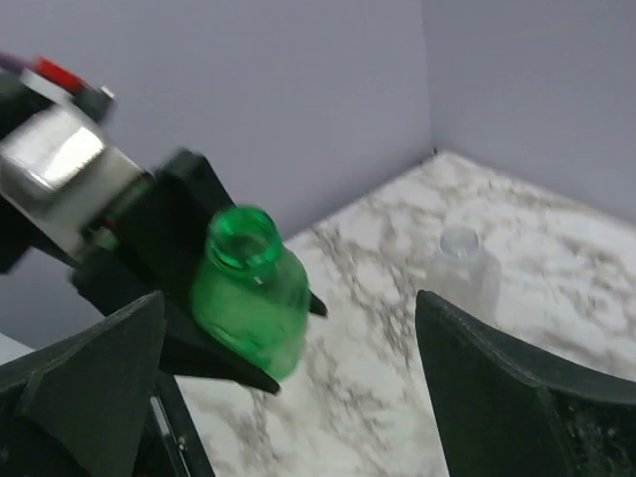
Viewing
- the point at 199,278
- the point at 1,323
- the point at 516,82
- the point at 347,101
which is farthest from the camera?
the point at 347,101

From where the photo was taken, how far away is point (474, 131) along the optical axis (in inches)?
36.00

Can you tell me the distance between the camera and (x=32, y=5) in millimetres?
548

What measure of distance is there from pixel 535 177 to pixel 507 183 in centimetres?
4.9

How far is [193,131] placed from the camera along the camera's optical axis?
727 millimetres

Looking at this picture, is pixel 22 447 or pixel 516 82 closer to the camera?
pixel 22 447

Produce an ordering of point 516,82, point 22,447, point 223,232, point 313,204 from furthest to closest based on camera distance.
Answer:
point 313,204
point 516,82
point 223,232
point 22,447

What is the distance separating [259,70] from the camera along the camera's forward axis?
29.19 inches

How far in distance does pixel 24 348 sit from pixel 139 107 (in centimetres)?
37.1

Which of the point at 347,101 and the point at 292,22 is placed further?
the point at 347,101

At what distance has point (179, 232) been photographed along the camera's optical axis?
26.0 centimetres

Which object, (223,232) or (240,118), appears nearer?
(223,232)

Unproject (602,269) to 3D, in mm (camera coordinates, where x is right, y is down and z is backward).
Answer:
(418, 46, -667)

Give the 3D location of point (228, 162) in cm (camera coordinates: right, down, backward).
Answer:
(-15.7, -13.2, -78.4)

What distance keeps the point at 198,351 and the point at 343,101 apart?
70.6 cm

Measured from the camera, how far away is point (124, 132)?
0.671m

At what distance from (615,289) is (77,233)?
68.3cm

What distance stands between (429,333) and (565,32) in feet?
2.329

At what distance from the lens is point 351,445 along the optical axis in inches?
21.67

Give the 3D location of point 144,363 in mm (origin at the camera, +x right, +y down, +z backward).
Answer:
(-50, 36, -128)

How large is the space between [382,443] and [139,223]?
0.436 m

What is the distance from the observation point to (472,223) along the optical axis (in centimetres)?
80.3

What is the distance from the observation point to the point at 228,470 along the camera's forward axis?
0.558 meters
